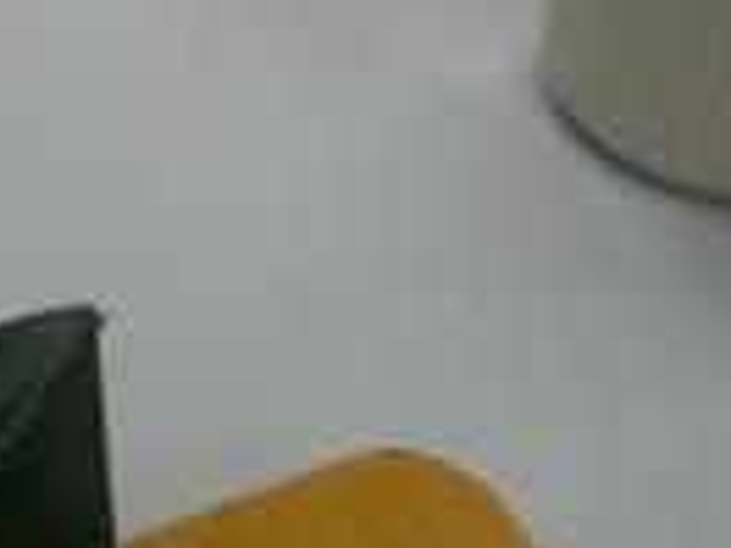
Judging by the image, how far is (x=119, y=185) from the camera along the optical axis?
0.23m

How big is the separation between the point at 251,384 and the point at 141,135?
2.77 inches

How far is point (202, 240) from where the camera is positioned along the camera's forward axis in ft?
0.71

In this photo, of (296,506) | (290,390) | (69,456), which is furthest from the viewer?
(290,390)

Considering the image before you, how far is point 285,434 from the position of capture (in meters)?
0.18

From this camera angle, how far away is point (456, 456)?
0.18 m

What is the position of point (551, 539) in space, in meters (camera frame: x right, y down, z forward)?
(0.027, 0.039, 0.173)

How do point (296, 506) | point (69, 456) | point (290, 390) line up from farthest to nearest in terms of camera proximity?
point (290, 390) → point (296, 506) → point (69, 456)

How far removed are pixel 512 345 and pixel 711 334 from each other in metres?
0.04

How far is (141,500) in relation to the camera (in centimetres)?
17.3

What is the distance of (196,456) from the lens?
18.0cm

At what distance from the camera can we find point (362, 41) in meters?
0.27

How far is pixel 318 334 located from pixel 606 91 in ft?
0.26

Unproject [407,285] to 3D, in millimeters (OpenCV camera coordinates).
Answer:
(8, 2, 213)

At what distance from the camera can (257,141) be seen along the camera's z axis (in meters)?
0.24

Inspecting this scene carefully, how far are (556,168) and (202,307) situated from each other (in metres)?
0.08

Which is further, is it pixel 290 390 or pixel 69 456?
pixel 290 390

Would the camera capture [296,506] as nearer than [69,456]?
No

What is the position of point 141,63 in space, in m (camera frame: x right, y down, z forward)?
(-0.047, -0.045, 0.259)

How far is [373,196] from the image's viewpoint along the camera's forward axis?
230 millimetres

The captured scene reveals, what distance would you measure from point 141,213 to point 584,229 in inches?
3.28

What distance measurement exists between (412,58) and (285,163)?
50 millimetres
